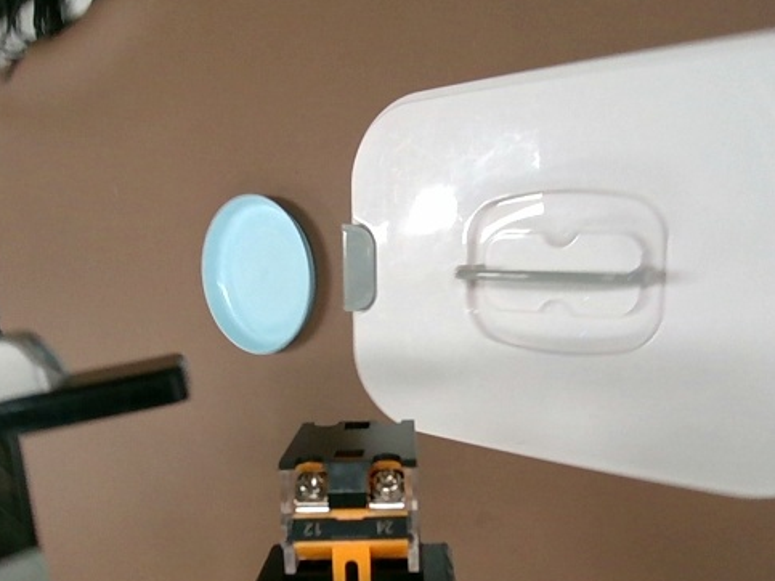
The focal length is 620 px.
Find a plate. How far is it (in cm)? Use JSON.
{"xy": [259, 264], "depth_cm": 72.6}
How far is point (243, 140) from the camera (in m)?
0.721
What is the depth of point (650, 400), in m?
0.357
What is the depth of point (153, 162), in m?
0.825
